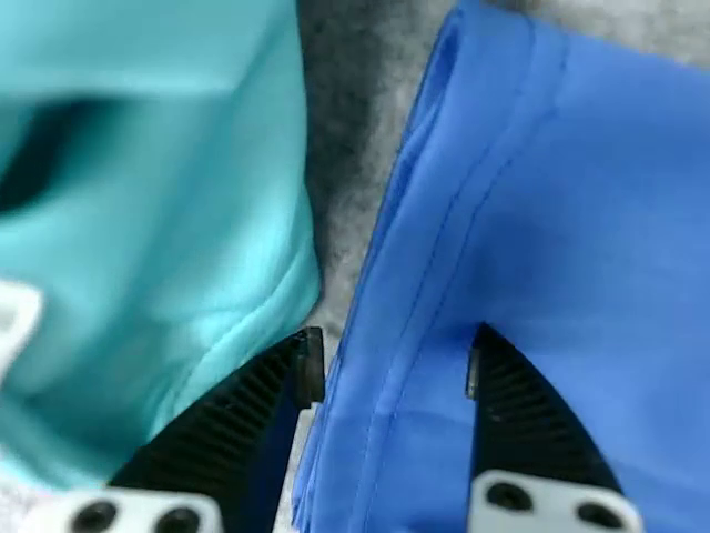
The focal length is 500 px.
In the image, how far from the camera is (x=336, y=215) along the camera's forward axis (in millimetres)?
119

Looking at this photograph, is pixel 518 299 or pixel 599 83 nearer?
pixel 599 83

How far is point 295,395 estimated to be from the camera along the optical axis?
0.116m

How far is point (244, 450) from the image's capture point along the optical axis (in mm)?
88

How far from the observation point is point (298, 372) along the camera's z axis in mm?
117

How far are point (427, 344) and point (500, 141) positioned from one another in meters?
0.055

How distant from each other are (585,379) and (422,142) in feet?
0.259

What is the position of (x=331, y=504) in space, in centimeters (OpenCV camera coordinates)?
(-0.3, 7.8, 16.2)

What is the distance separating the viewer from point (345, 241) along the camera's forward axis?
0.122 m

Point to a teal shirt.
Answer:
(145, 222)

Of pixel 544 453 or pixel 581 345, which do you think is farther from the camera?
pixel 581 345

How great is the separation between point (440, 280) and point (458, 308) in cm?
1.1

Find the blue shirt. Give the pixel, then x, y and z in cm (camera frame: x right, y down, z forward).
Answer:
(577, 200), at (5.1, -1.3, 11.0)

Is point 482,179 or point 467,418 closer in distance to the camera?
point 482,179

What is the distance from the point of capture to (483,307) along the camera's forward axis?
0.414ft

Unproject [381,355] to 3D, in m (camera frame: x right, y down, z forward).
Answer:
(0.011, 0.025, 0.133)

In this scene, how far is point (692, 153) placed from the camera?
10.0cm

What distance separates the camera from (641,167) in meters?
0.104

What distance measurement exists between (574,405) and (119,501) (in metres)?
0.116
